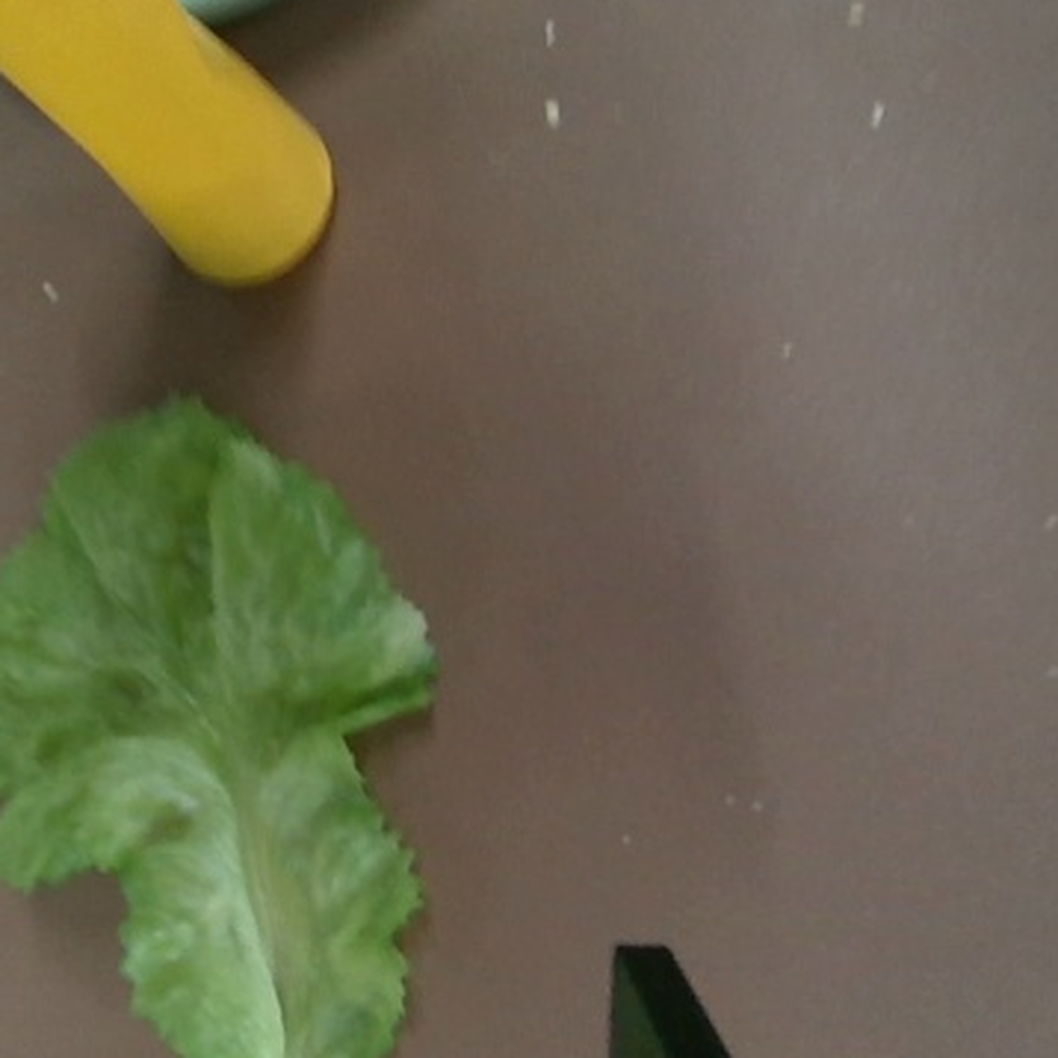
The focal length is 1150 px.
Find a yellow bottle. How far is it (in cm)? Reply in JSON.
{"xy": [75, 31], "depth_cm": 20.2}
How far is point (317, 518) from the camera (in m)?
0.258
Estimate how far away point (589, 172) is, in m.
0.261
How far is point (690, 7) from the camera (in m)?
0.261
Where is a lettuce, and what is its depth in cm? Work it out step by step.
Position in the image: (205, 743)
Edges: (33, 532), (407, 967)
Size in the image = sqrt((407 - 33)^2 + (967 - 532)^2) = 574 px
True size ≈ 13.6 cm
Distance = focal length * true size / size in the image = 1150 * 13.6 / 574 = 27.2 cm
